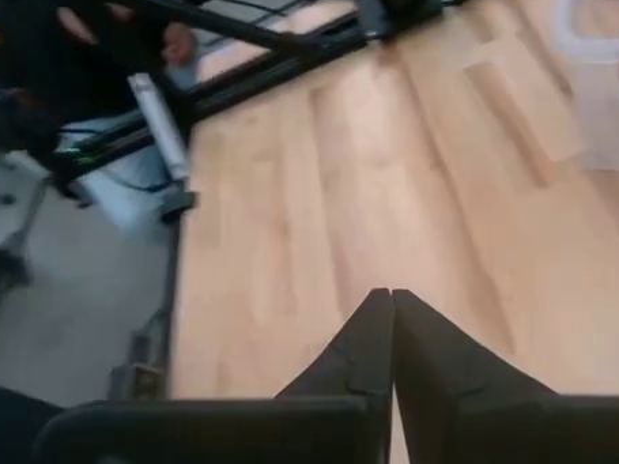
Of the point at 344,276 and the point at 40,389, the one nearer the lens is the point at 344,276.
A string stretched from the point at 212,191 to the point at 264,95 would measure 174 millimeters.
The camera is separated from the point at 264,95 by 668 millimeters.
Depth-wise, the point at 52,202 exceeds the point at 212,191 by 1981 millimeters.
